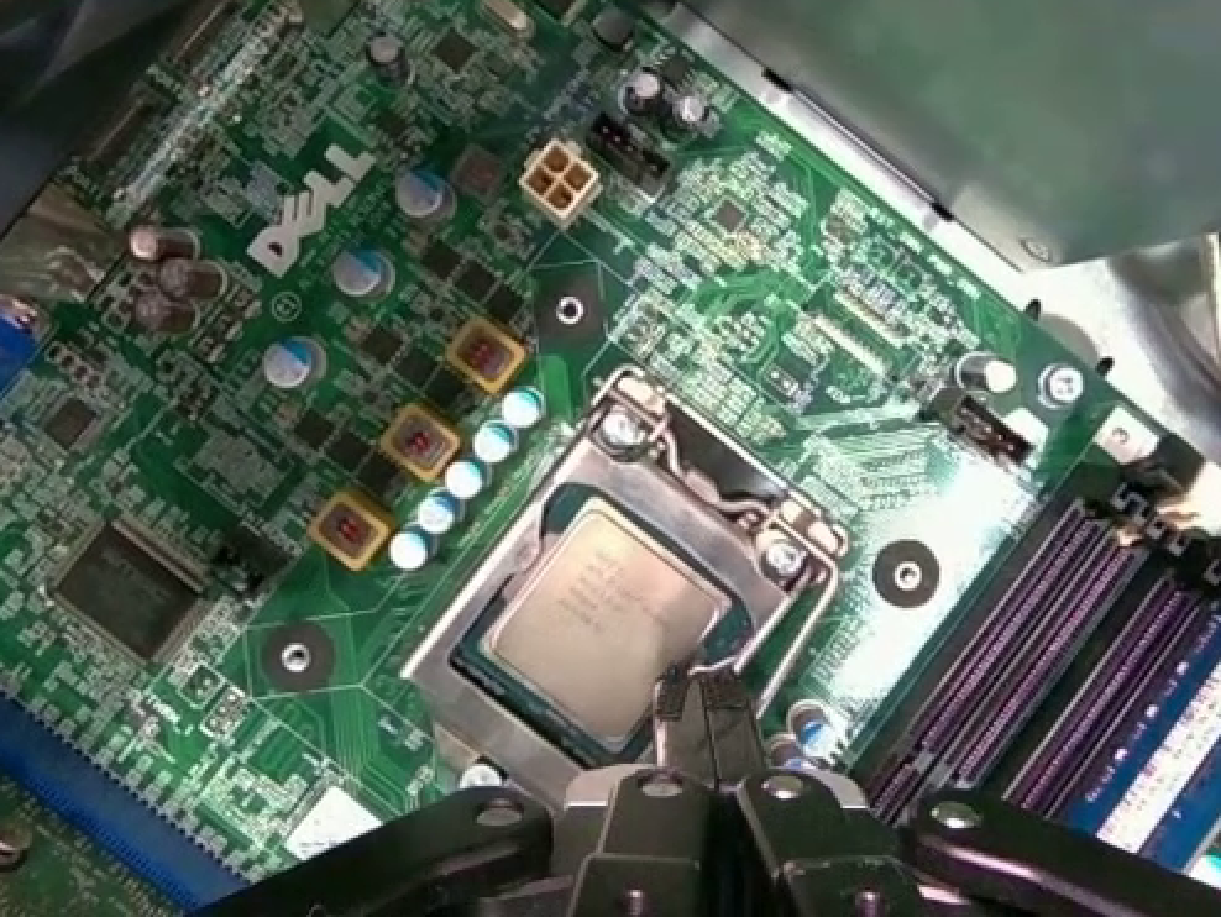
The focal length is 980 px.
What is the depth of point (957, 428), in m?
0.168
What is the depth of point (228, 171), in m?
0.169
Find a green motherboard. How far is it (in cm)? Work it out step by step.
Position in the image: (727, 268)
Opposite edges: (183, 826), (745, 95)
Size in pixels = sqrt((745 - 183)^2 + (826 - 95)^2) = 922 px
True size: about 15.9 cm
Distance = focal length * true size / size in pixels = 980 * 15.9 / 922 = 16.9 cm
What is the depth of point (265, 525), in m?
0.167
